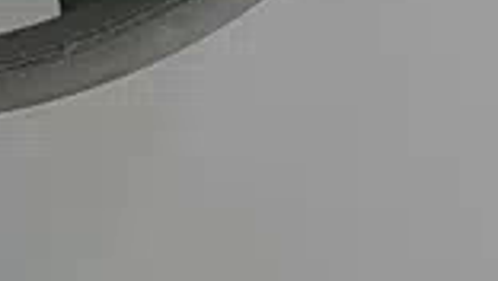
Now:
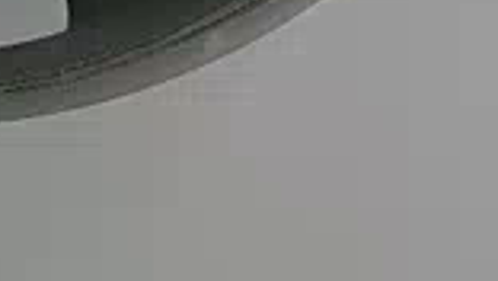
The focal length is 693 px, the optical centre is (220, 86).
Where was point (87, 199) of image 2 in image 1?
[52, 194]
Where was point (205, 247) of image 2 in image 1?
[145, 225]
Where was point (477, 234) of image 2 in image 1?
[351, 201]
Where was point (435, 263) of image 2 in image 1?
[321, 225]
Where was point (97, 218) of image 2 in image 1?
[60, 208]
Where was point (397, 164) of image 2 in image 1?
[286, 152]
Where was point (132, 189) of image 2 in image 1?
[86, 185]
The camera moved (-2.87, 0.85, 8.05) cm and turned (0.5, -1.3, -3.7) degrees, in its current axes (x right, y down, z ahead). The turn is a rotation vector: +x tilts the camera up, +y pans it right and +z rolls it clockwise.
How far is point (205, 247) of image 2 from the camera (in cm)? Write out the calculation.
In image 1: (145, 225)
Lens distortion: small
Without the rotation = (145, 225) rotated by (-0.5, 1.3, 3.7) degrees = (152, 226)
Disparity in x = 152 - 205 = -53 px
Pixels from centre = 152 - 220 = -68 px
Depth = (focal length × move right - pixels from centre × move ahead) / disparity = (693 × (-2.87) - (-68) × 8.05) / (-53) = (-1988.91 - (-547.4)) / (-53) = -1441.51 / (-53) = 27.2 cm
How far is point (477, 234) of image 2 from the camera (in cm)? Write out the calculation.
In image 1: (351, 201)
Lens distortion: small
Without the rotation = (351, 201) rotated by (-0.5, 1.3, 3.7) degrees = (360, 217)
Disparity in x = 360 - 477 = -117 px
Pixels from centre = 360 - 220 = 140 px
Depth = (focal length × move right - pixels from centre × move ahead) / disparity = (693 × (-2.87) - 140 × 8.05) / (-117) = (-1988.91 - 1127) / (-117) = -3115.91 / (-117) = 26.6 cm
